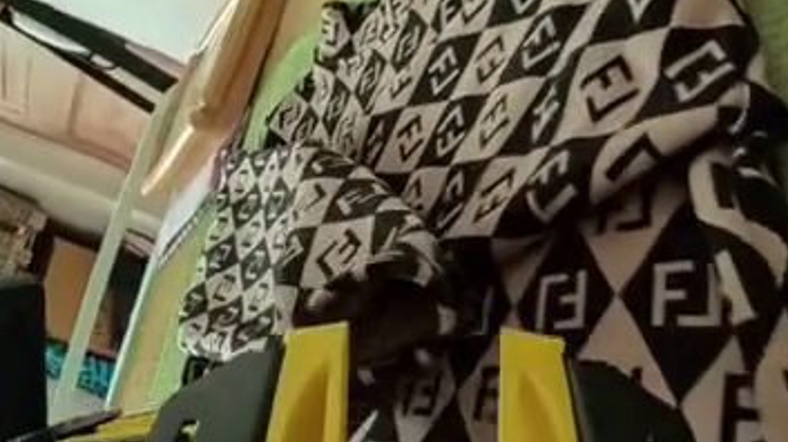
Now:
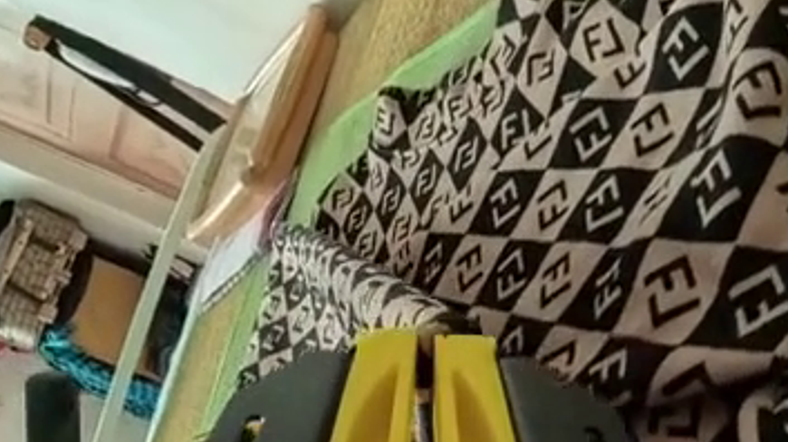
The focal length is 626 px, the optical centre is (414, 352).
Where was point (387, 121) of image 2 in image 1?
[331, 32]
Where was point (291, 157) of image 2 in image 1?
[241, 100]
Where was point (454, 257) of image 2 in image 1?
[394, 131]
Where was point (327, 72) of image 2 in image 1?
[276, 19]
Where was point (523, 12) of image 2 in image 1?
out of view
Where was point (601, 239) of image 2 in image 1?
[538, 73]
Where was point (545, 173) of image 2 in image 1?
[482, 33]
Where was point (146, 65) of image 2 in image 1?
[99, 29]
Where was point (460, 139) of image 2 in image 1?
[402, 31]
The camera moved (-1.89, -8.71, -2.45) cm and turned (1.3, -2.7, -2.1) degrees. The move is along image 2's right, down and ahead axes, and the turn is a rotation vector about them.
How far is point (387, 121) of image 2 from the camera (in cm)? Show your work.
In image 1: (331, 32)
Lens distortion: too large to triangulate
Depth ≈ 69.8 cm
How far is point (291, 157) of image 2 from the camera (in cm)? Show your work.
In image 1: (241, 100)
Lens distortion: too large to triangulate
Depth ≈ 110.3 cm
